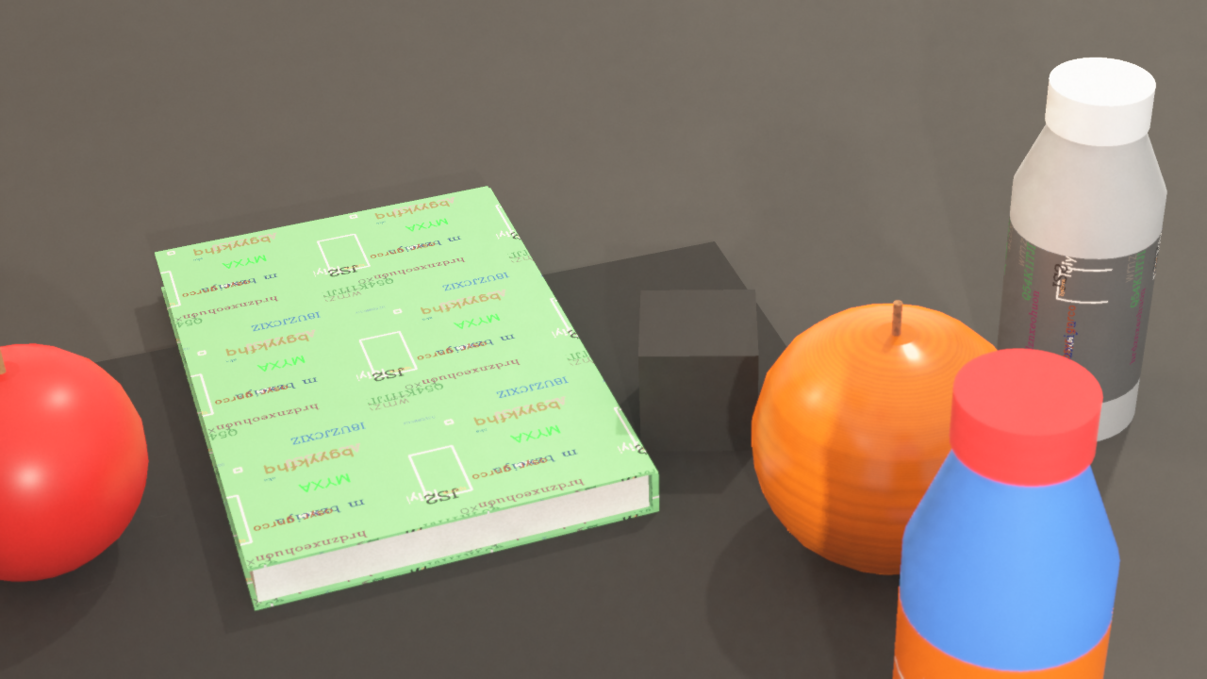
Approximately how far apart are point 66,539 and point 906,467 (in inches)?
9.14

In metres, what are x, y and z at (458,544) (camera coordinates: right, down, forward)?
(-0.042, 0.060, 0.583)

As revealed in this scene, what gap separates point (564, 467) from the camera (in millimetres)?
593

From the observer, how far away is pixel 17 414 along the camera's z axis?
54.8 cm

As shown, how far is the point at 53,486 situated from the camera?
547mm

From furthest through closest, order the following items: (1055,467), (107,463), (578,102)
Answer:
1. (578,102)
2. (107,463)
3. (1055,467)

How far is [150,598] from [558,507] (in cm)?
12.1

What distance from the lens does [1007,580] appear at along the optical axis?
0.41m

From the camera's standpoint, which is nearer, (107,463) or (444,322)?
(107,463)

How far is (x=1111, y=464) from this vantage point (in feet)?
2.01

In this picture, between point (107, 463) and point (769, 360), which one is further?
point (769, 360)

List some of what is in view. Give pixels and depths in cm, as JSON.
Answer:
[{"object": "bottle", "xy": [1087, 231], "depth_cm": 57.9}]

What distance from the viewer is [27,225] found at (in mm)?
753

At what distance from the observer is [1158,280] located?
0.70 meters

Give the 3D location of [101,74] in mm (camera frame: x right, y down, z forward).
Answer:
(-215, -113, 854)

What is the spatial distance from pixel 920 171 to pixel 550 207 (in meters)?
0.14

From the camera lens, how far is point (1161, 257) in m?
0.71

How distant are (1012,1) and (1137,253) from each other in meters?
0.32
